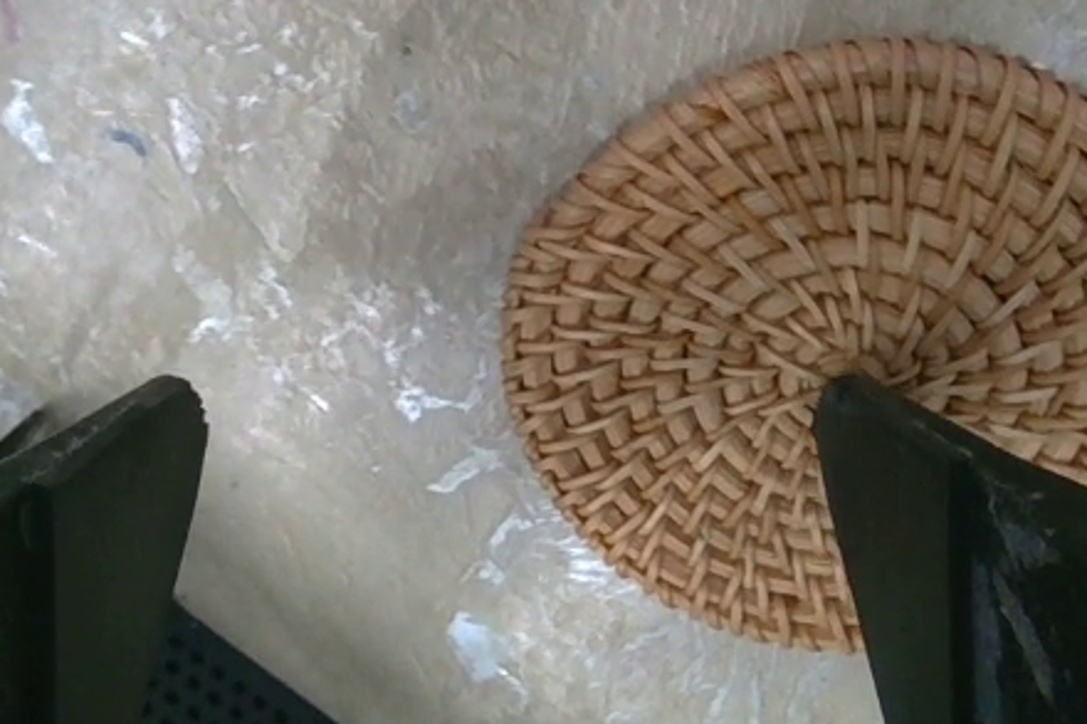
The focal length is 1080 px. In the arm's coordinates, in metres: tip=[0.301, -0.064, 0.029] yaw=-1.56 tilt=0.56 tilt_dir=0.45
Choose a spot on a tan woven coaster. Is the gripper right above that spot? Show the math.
Tan woven coaster: pixel (883, 208)
Spot straight below the gripper: (538, 348)
Offset right in the picture ≈ 0.047 m
Offset up in the picture ≈ 0.026 m
Picture right, in the arm's axes = (cos(yaw), sin(yaw)) = (cos(-1.56), sin(-1.56)) = (0.011, -1.000)
Picture up, in the arm's axes = (-sin(yaw), cos(yaw)) = (1.000, 0.011)
Move = offset right * picture right + offset up * picture up = 0.047 * (0.011, -1.000) + 0.026 * (1.000, 0.011) = (0.027, -0.047) m
New position = tip + move = (0.301, -0.064) + (0.027, -0.047) = (0.328, -0.111) m
Length of the move = sqrt(0.027^2 + (-0.047)^2) = 0.054 m
Lined up (within 0.02 m)? 0.054 >= 0.02, so no
